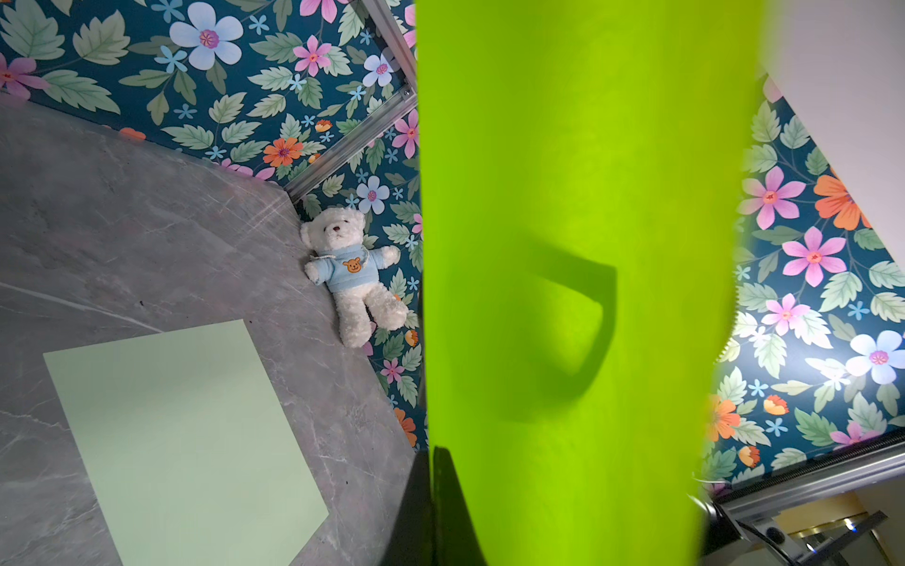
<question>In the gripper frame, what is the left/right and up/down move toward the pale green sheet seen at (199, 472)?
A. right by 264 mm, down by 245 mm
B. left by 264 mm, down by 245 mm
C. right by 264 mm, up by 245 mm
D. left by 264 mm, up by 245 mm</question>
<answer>B. left by 264 mm, down by 245 mm</answer>
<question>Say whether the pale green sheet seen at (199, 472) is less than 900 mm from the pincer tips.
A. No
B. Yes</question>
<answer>B. Yes</answer>
